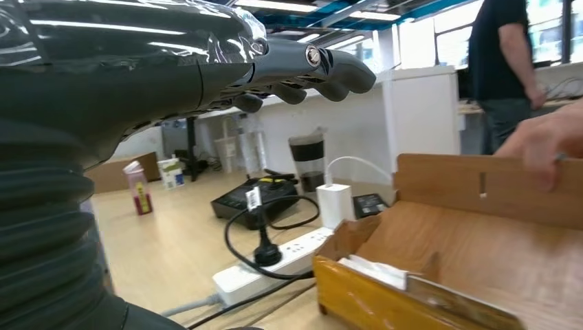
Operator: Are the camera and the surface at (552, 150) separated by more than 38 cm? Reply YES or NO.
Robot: NO
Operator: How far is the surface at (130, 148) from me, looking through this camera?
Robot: 147 cm
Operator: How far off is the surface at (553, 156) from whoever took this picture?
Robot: 25 cm
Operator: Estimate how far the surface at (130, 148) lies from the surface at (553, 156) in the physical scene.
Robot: 159 cm
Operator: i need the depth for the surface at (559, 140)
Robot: 25 cm
